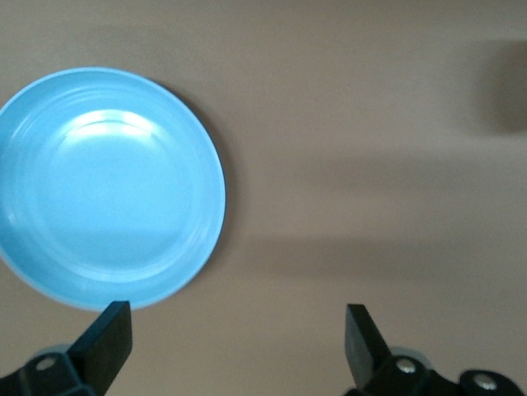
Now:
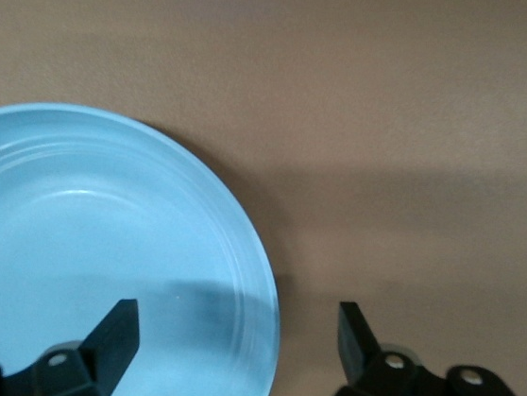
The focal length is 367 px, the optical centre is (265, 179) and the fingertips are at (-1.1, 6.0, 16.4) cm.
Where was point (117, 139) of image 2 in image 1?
[135, 90]
